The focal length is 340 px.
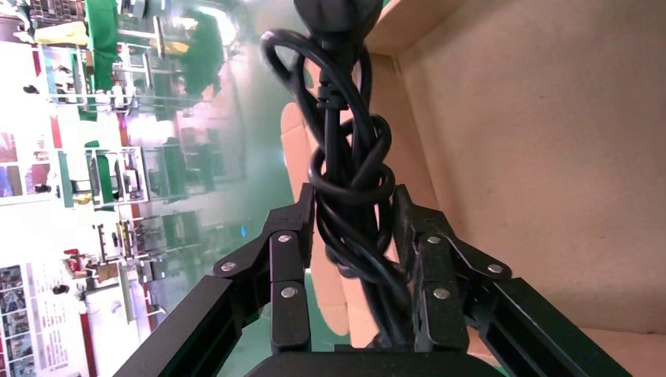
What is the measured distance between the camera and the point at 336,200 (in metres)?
0.147

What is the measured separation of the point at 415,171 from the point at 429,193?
0.022 metres

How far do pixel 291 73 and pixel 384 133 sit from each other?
0.047 meters

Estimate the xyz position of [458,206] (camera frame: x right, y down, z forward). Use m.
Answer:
(0.097, 0.011, 0.267)

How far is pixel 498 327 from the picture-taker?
0.336ft

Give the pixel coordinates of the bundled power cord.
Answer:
[345,158]

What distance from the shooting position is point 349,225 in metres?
0.150

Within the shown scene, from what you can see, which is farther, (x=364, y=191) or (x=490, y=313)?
(x=364, y=191)

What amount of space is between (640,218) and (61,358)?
5.626 m

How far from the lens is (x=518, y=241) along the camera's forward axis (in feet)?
0.762

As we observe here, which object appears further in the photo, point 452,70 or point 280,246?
point 452,70

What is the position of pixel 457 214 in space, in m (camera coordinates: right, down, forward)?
(0.097, 0.017, 0.267)

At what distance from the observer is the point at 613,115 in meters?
0.181

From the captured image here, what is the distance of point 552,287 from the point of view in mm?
220

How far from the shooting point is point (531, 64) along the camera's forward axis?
0.208m

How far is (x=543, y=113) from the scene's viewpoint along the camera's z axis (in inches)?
8.18

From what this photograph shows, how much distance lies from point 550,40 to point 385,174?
14.0 centimetres

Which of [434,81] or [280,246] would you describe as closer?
[280,246]
